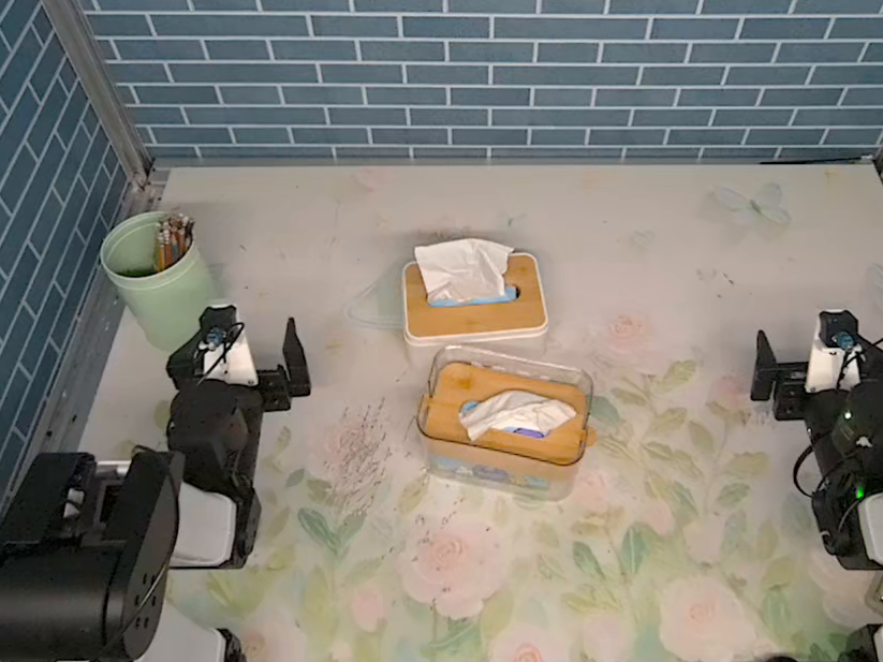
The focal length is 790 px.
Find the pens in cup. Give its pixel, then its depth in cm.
(172, 236), 90.6 cm
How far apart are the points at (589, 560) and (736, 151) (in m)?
0.695
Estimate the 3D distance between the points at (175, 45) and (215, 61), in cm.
5.6
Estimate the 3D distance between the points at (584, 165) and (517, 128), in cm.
13.1
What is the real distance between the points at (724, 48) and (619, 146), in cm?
22.8
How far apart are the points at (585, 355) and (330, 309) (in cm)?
34.4
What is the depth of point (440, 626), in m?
0.813
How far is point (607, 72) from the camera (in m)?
1.136
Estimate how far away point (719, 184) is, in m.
1.216
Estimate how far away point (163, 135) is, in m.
1.232
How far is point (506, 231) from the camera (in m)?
1.148
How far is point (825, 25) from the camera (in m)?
1.087
